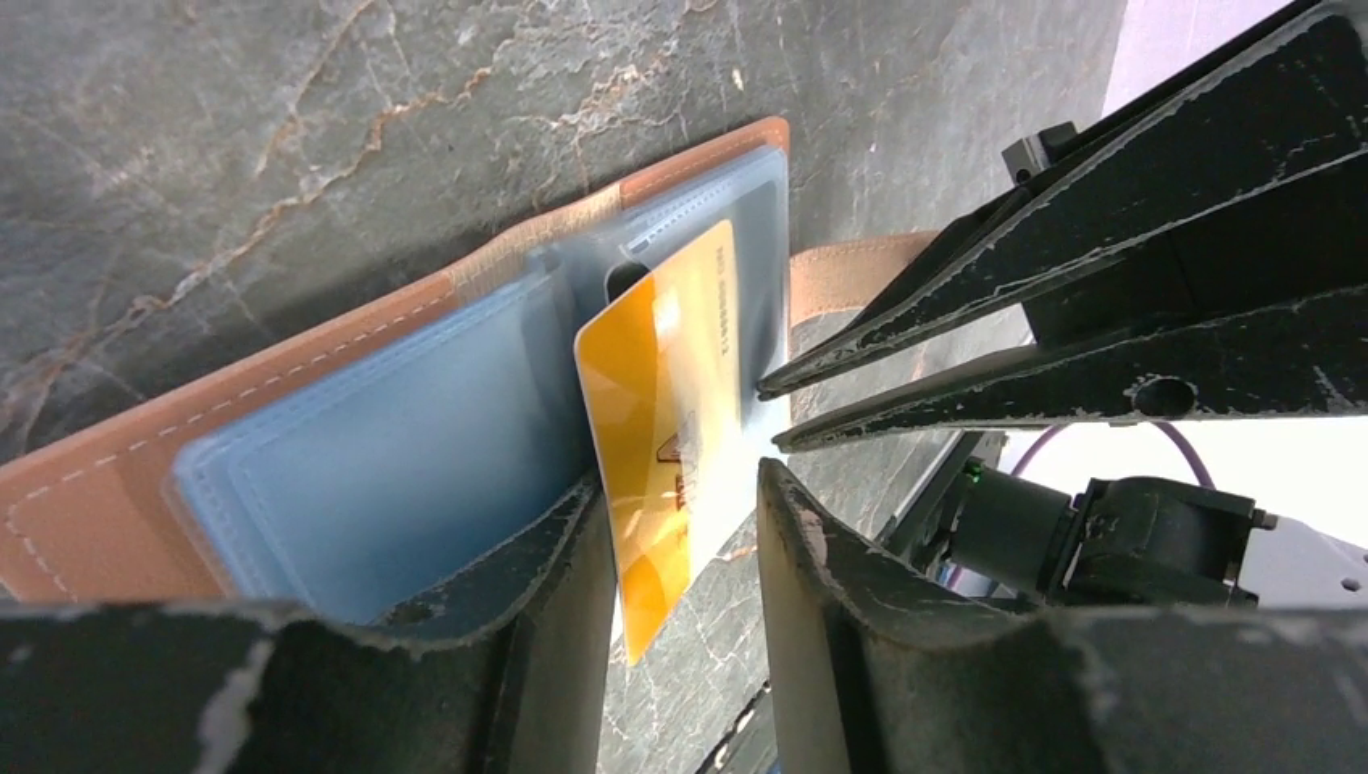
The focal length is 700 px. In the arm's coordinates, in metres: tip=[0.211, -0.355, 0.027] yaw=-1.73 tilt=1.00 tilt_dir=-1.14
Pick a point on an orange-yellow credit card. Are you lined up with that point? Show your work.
Orange-yellow credit card: at (657, 362)
Going straight down, the gripper lands at: (675, 472)
Error right in the picture ≈ -0.006 m
Error up in the picture ≈ 0.027 m
Picture right, in the arm's axes = (cos(yaw), sin(yaw)) = (cos(-1.73), sin(-1.73)) = (-0.159, -0.987)
Picture up, in the arm's axes = (-sin(yaw), cos(yaw)) = (0.987, -0.159)
Move = error right × picture right + error up × picture up = -0.006 × (-0.159, -0.987) + 0.027 × (0.987, -0.159) = (0.028, 0.002) m
Target = tip + move = (0.211, -0.355) + (0.028, 0.002) = (0.239, -0.353) m
Length of the move = √(0.028² + 0.002²) = 0.028 m
Lined up (within 0.02 m)? 0.028 ≥ 0.02, so no
